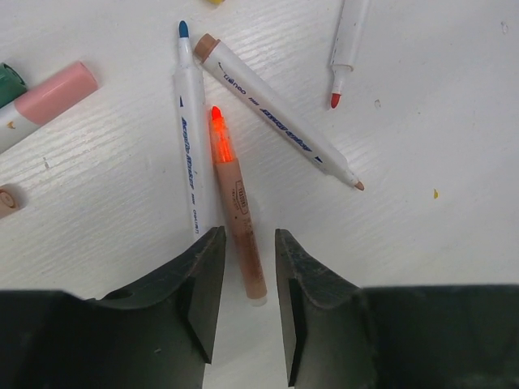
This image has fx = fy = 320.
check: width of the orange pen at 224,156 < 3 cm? Yep.
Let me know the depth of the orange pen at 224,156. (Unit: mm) 151
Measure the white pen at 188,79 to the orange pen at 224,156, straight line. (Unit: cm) 3.8
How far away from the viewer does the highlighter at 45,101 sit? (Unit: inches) 5.0
